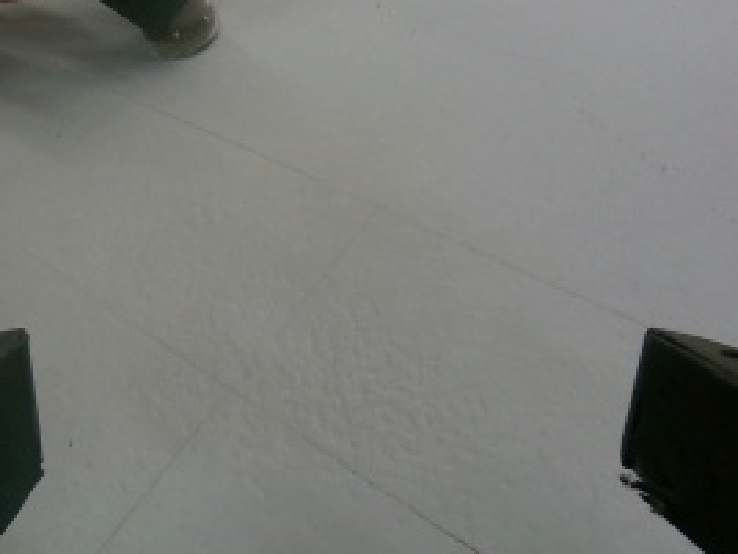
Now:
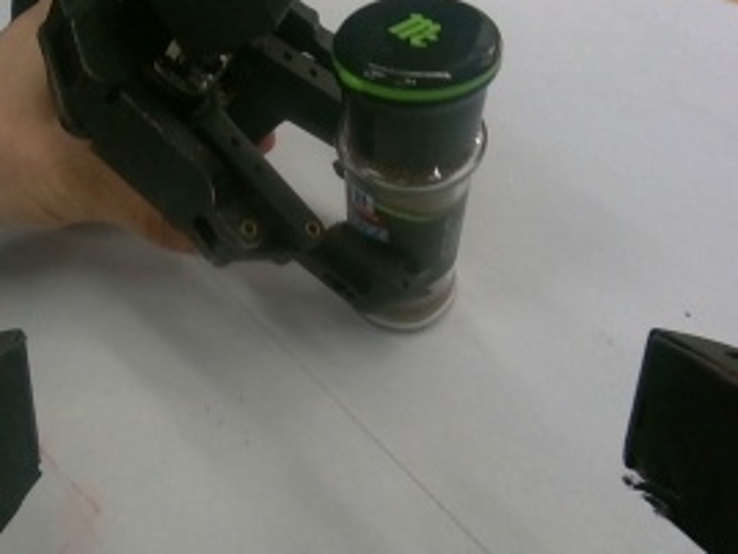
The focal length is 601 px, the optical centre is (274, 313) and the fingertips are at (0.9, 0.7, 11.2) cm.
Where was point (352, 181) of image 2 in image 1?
out of view
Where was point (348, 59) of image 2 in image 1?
out of view
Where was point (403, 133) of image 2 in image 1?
out of view
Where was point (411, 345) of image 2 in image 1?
[193, 62]
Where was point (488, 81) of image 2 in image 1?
out of view
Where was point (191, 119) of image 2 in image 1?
out of view
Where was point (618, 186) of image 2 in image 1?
out of view
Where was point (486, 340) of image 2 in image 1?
[246, 48]
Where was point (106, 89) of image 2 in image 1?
out of view
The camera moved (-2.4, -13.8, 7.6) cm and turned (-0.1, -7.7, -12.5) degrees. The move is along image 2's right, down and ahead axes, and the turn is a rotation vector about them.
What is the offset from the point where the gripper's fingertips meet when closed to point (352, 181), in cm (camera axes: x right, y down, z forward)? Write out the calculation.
Same point in image 1: out of view, so can't triangulate
Depth ≈ 17.2 cm
Right of the camera = (x - centre x) * depth / focal length = (352 - 274) * 17.2 / 601 = 2.2 cm
Down from the camera = (y - centre y) * depth / focal length = (181 - 313) * 17.2 / 601 = -3.8 cm
From the fingertips = (right, down, depth) - fingertips = (2.2, -3.8, 17.2) - (0.9, 0.7, 11.2) = (1.3, -4.5, 6.0) cm
Between the fingers? no
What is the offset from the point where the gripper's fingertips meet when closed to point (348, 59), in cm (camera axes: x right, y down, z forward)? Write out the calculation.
Same point in image 1: out of view, so can't triangulate
Depth ≈ 14.3 cm
Right of the camera = (x - centre x) * depth / focal length = (348 - 274) * 14.3 / 601 = 1.8 cm
Down from the camera = (y - centre y) * depth / focal length = (59 - 313) * 14.3 / 601 = -6.0 cm
From the fingertips = (right, down, depth) - fingertips = (1.8, -6.0, 14.3) - (0.9, 0.7, 11.2) = (0.9, -6.7, 3.1) cm
Between the fingers? no
